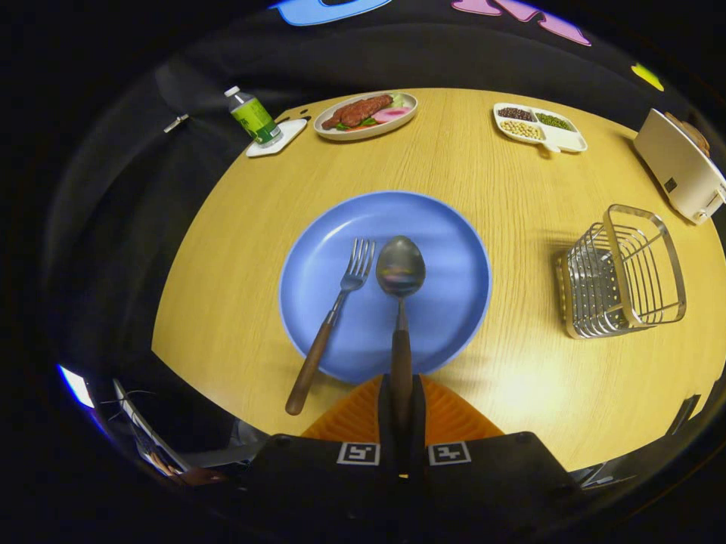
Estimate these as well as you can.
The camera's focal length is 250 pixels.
The fork at (355, 270) lies at roughly twenty-five centimetres from the camera.
The blue plate at (315, 257) lies at roughly twenty-seven centimetres from the camera.
The point at (259, 215) lies at roughly thirty-six centimetres from the camera.
The divided tray at (539, 126) lies at roughly twenty-six centimetres from the camera.
The table at (519, 196) lies at roughly twenty-four centimetres from the camera.
The point at (361, 162) lies at roughly thirty-four centimetres from the camera.
The point at (237, 292) sits thirty-one centimetres from the camera.
